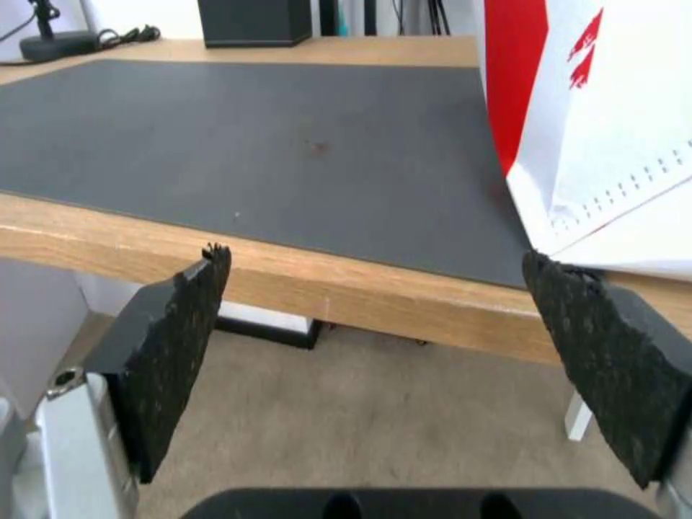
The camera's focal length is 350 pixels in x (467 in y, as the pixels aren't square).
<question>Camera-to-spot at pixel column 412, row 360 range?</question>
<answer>~47.3 inches</answer>
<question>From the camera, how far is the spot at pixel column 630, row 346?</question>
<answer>~3.2 inches</answer>
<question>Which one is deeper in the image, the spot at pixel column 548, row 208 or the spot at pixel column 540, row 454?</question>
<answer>The spot at pixel column 540, row 454</answer>
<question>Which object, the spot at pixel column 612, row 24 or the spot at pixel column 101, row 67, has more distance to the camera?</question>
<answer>The spot at pixel column 101, row 67</answer>
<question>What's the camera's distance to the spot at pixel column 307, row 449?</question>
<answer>~41.2 inches</answer>
